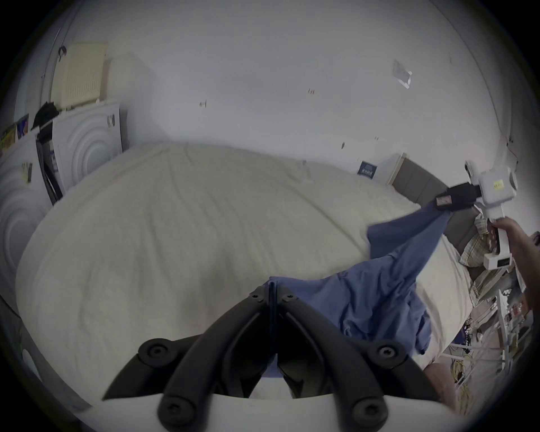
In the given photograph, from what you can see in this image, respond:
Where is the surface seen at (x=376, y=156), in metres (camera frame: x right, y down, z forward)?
(0.864, -0.492, 1.062)

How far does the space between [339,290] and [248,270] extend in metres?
0.173

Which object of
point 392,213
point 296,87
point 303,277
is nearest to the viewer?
point 303,277

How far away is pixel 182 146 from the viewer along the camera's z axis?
0.766 metres

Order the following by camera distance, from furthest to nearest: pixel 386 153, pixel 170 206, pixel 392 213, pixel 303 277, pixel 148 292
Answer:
pixel 386 153, pixel 392 213, pixel 170 206, pixel 303 277, pixel 148 292

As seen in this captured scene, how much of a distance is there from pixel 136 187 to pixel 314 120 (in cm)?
102.7

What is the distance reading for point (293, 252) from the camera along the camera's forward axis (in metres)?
0.360

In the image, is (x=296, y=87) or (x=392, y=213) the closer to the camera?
(x=392, y=213)

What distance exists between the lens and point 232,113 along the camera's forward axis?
83.5 cm

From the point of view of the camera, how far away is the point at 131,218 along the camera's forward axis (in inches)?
12.40

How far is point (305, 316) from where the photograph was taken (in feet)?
0.226

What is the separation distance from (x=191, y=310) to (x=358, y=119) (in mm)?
1311

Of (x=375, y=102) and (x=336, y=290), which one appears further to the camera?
(x=375, y=102)

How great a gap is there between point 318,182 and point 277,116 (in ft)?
1.712

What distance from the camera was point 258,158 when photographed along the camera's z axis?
825 millimetres

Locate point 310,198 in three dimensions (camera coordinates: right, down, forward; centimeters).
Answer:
(14.5, -6.8, 57.2)

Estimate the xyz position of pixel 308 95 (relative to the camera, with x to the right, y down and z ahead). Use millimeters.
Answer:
(233, -750, 792)

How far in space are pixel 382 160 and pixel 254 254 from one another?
53.06 inches

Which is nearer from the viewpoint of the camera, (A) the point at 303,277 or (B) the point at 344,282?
(B) the point at 344,282

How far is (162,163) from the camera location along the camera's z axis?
0.567 meters

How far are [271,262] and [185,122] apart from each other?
102.2 centimetres

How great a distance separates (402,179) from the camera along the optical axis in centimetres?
100.3

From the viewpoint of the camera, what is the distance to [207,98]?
754 mm
